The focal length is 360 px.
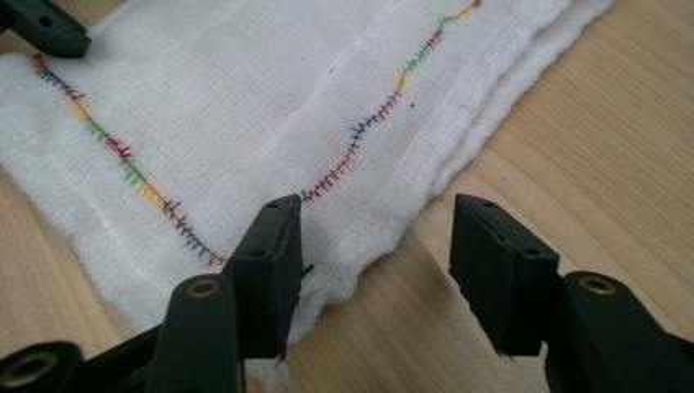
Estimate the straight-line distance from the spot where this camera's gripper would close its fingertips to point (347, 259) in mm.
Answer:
18

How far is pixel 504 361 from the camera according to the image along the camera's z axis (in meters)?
0.104

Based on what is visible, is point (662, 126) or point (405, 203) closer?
point (405, 203)

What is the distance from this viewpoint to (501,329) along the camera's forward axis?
0.071 metres

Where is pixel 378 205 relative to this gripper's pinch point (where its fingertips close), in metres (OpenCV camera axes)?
(0.002, -0.003, 0.007)

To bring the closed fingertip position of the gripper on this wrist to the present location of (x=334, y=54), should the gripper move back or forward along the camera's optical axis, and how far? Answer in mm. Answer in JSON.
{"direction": "forward", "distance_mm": 27}

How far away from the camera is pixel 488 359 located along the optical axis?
104 millimetres

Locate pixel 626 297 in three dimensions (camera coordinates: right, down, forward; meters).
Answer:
(0.048, 0.017, 0.061)

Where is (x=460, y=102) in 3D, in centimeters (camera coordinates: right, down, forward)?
(4.5, -3.7, 13.9)

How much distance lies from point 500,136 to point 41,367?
14.3 cm

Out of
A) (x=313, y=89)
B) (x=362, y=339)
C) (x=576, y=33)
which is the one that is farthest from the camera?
(x=576, y=33)

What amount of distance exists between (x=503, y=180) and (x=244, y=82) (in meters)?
0.101

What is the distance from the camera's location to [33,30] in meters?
0.119

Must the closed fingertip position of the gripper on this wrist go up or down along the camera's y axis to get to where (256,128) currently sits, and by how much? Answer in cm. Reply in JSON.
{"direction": "up", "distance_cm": 3.0}

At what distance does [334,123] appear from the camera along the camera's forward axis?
0.420 feet

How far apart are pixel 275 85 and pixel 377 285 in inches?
3.16

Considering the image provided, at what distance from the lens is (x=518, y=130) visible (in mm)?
140

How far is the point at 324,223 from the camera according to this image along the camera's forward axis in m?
0.103

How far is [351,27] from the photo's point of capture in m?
0.143

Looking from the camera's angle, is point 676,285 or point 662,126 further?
point 662,126

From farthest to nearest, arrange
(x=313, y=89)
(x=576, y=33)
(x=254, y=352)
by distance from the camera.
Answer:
1. (x=576, y=33)
2. (x=313, y=89)
3. (x=254, y=352)

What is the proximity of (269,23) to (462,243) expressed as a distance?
4.41 inches

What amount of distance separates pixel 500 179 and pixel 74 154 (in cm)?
13.6

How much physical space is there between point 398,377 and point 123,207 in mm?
89

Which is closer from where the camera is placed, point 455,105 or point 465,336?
point 465,336

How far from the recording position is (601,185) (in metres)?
0.131

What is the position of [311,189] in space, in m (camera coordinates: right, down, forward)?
(-0.012, -0.002, 0.119)
